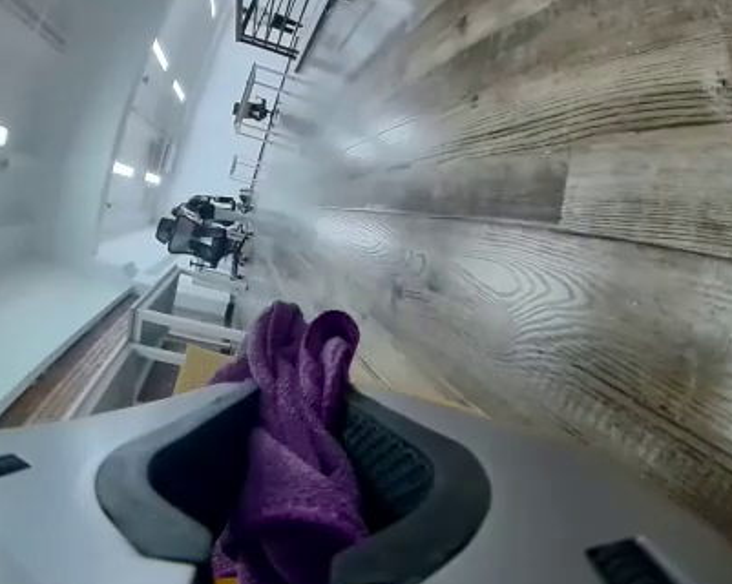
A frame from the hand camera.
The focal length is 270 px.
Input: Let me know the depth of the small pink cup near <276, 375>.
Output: I don't see any small pink cup in this image.
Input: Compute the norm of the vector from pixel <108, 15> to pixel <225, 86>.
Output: 7.6 ft
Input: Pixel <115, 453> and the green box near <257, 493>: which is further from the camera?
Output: I'd need a view that shows the green box, and this one doesn't.
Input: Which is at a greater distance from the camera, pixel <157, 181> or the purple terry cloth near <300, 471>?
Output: Pixel <157, 181>
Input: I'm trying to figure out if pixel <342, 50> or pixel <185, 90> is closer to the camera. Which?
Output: Pixel <342, 50>
